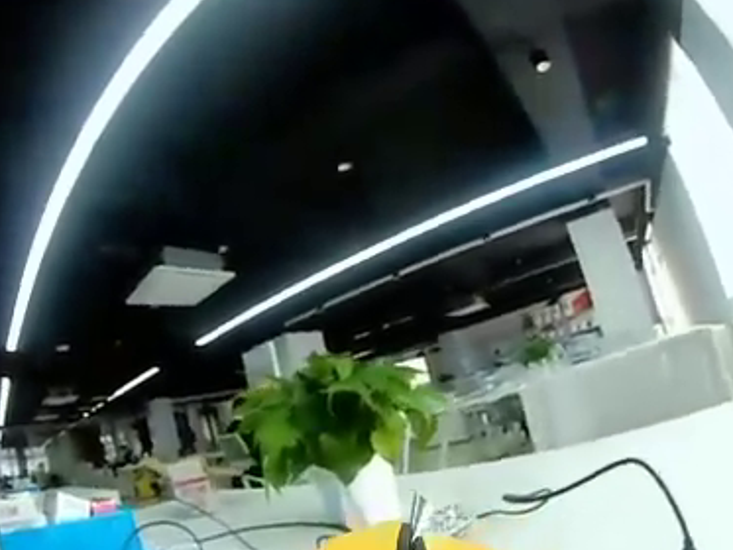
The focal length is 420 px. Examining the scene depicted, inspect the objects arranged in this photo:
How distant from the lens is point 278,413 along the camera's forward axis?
0.62 meters

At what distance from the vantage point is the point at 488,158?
337.3cm

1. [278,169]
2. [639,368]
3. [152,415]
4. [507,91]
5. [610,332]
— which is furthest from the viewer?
[152,415]

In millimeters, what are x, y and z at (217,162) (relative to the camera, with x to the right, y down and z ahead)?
(-1085, -825, 2798)

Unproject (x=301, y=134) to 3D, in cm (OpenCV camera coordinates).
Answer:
(-46.8, -97.7, 276.8)

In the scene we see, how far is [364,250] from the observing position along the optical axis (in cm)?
436.5

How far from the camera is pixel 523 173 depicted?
3636 millimetres

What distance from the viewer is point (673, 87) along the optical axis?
2450mm

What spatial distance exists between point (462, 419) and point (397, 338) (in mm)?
1800

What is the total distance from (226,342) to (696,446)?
549.4cm

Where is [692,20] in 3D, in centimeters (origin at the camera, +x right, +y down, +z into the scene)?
(177.7, -161.8, 153.8)

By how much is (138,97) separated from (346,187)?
1.89 metres

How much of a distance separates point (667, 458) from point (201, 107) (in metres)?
2.71

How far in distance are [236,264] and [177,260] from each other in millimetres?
711

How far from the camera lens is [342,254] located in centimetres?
451.3

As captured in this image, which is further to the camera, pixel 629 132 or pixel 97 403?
pixel 97 403

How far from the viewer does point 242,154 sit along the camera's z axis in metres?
2.81

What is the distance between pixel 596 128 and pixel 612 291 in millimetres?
2226

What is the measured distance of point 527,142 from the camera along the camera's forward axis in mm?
3207

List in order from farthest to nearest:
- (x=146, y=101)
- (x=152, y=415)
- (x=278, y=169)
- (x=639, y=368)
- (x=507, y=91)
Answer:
1. (x=152, y=415)
2. (x=278, y=169)
3. (x=507, y=91)
4. (x=146, y=101)
5. (x=639, y=368)

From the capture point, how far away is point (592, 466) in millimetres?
556

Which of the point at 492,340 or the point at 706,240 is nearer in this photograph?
the point at 706,240

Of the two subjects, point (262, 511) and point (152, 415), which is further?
point (152, 415)
